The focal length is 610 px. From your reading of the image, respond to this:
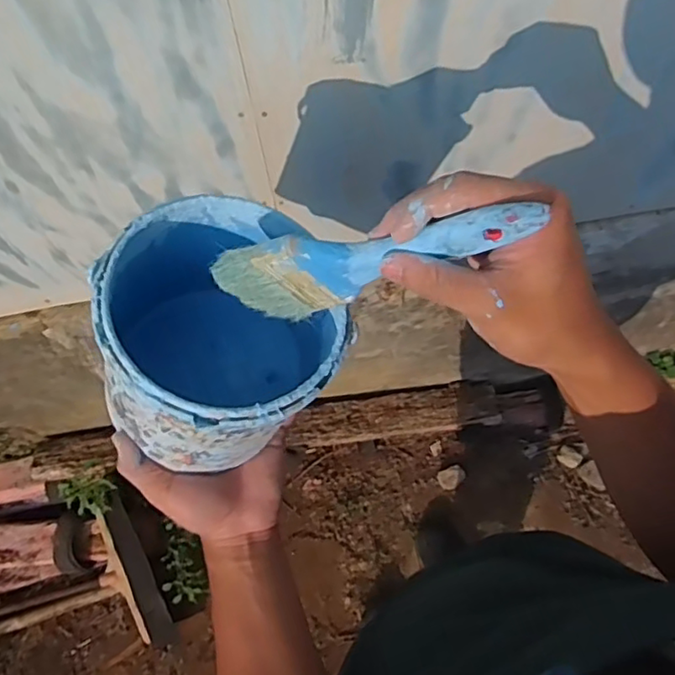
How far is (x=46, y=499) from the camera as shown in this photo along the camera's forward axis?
4.713ft

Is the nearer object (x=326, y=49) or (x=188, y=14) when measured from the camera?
(x=188, y=14)

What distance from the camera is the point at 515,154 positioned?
0.736m

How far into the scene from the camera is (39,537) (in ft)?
4.613

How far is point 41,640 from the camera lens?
1438 mm

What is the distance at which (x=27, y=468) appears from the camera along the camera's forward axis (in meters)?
1.433

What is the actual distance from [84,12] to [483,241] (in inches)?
15.04

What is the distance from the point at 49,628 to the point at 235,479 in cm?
125.9

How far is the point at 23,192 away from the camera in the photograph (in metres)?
0.662

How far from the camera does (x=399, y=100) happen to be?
2.033ft

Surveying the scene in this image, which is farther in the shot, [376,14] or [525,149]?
[525,149]

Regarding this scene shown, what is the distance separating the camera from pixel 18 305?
871 mm

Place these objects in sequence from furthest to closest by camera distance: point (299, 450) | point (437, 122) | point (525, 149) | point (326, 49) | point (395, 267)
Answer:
point (299, 450) > point (525, 149) > point (437, 122) > point (326, 49) > point (395, 267)

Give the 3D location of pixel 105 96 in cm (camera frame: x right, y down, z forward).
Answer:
(-21.3, -22.1, 55.6)

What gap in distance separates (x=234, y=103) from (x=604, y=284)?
73.5cm

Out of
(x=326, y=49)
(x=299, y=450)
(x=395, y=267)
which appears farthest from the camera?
(x=299, y=450)

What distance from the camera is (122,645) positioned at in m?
1.433

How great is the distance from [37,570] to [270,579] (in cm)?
122.3

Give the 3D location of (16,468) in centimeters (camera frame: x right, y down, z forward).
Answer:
(-75.2, 30.6, 142.0)

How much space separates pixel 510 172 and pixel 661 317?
2.471 feet

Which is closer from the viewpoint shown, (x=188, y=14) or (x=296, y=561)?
(x=188, y=14)

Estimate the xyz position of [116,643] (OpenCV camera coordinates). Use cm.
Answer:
(-52.6, 72.7, 144.2)

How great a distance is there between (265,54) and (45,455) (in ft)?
3.715
